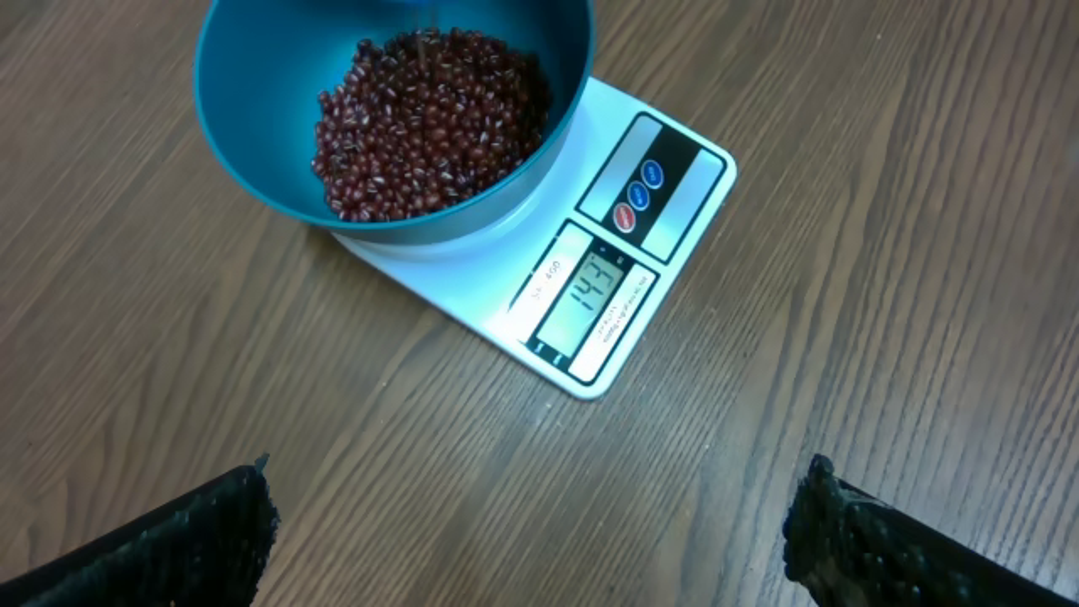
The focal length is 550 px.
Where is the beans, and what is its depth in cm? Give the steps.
Position in the image: (430, 125)
Edges: (316, 144), (548, 96)
Apparent span = √((548 − 316)² + (144 − 96)²) = 237 px
Physical span ≈ 11.9 cm
Depth = focal length × physical span / apparent span = 550 × 11.9 / 237 = 27.6 cm
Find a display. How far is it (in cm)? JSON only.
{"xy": [589, 292], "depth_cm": 27.5}
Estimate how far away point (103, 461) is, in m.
0.29
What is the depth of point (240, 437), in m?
0.29
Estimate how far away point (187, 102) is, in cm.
35.2
